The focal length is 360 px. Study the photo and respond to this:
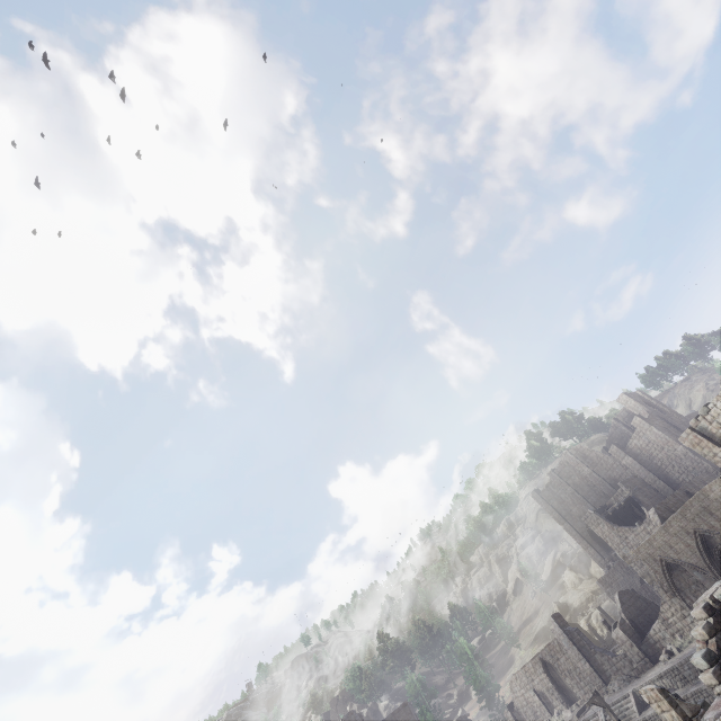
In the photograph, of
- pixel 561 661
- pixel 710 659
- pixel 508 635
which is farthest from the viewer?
pixel 508 635

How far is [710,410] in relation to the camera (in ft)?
75.3

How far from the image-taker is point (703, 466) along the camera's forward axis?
40.6 m

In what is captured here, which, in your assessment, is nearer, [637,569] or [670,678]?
[670,678]

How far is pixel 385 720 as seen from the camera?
45.7 metres

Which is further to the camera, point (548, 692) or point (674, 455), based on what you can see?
point (674, 455)

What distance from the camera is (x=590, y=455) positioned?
50.8 meters

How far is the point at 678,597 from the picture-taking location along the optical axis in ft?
90.3

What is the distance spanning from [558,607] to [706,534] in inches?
2315

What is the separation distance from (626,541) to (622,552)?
151 cm

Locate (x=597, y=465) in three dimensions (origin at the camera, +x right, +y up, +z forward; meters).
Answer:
(32.99, -14.66, 50.16)

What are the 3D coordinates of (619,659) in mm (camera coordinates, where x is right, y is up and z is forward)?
(22311, -25811, 31109)

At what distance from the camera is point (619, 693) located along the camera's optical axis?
96.9 ft

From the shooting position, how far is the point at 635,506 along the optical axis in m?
46.5

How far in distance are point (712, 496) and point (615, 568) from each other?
2852 centimetres

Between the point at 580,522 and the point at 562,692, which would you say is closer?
the point at 562,692

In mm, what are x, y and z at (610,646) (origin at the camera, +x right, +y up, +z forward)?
(32425, -37109, 46844)

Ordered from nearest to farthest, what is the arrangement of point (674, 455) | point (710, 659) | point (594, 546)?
1. point (710, 659)
2. point (674, 455)
3. point (594, 546)

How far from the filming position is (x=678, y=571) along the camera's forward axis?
27438 millimetres

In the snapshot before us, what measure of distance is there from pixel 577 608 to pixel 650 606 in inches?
1704

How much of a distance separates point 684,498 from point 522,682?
26038 mm

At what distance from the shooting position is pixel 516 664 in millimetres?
74000

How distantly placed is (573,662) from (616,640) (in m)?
6.22
